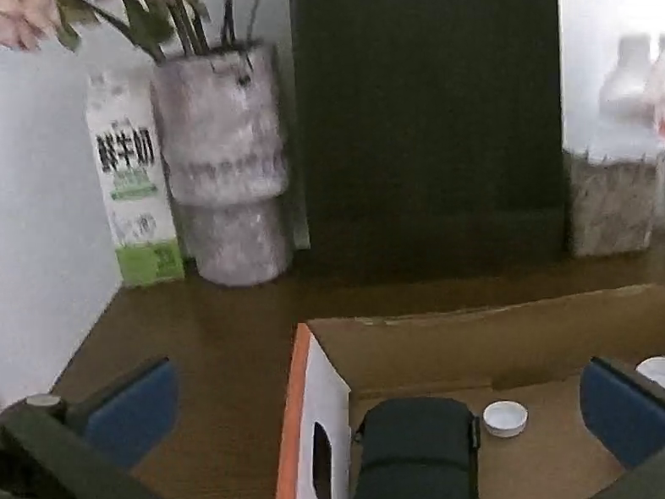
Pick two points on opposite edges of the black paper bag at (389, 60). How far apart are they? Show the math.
True size ≈ 24.6 cm
Edge pixels: (295, 65), (558, 53)
Apparent size = √((558 − 295)² + (65 − 53)²) = 263 px
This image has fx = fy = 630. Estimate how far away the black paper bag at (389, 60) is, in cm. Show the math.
Depth = focal length × true size / apparent size = 630 × 24.6 / 263 = 58.9 cm
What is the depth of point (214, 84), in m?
0.570
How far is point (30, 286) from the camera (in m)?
0.785
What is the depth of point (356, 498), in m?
0.335
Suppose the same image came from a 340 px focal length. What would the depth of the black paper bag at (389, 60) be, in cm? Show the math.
Depth = focal length × true size / apparent size = 340 × 24.6 / 263 = 31.8 cm
